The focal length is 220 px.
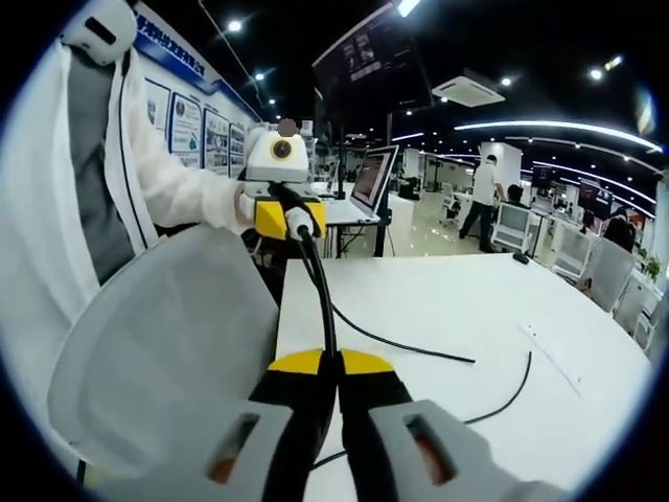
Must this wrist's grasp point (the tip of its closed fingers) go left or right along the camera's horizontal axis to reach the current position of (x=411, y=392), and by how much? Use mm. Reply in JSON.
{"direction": "right", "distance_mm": 118}

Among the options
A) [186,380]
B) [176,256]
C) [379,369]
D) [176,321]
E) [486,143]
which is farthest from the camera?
[486,143]

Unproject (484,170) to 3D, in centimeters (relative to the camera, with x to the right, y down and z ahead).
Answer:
(242.7, -130.9, 277.2)

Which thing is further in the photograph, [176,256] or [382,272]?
[382,272]

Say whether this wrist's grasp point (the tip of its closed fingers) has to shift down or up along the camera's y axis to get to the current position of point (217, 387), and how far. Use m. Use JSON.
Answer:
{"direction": "down", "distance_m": 0.122}

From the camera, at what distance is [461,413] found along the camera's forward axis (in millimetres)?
225

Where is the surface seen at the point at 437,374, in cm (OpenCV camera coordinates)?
(17.9, 21.2, 30.8)

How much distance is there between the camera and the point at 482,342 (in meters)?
0.365

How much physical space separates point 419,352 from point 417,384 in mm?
77

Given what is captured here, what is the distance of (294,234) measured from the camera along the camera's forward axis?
15.9 cm

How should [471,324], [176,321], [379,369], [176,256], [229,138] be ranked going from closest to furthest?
[379,369] → [176,321] → [176,256] → [471,324] → [229,138]

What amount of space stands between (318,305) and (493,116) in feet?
16.575

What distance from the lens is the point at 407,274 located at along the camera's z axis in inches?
26.14

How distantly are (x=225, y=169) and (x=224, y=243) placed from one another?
3.072m

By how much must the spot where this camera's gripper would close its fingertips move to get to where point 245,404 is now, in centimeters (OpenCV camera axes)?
(-3.3, -1.2, -7.1)

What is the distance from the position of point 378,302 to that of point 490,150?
251.62 inches

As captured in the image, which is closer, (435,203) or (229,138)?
(229,138)

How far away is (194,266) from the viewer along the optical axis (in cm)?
28.2

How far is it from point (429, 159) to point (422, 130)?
2.668 feet

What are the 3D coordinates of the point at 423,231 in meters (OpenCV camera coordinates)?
(1.670, -0.383, 3.844)

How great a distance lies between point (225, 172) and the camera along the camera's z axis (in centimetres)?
285.3

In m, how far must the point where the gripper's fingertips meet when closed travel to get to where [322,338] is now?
0.300

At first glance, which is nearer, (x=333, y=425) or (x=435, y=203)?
(x=333, y=425)

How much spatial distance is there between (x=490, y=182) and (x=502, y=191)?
24.6 centimetres

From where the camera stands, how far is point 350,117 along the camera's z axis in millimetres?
768

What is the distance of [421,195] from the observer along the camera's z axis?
526.1cm

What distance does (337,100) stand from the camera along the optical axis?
77.8 cm
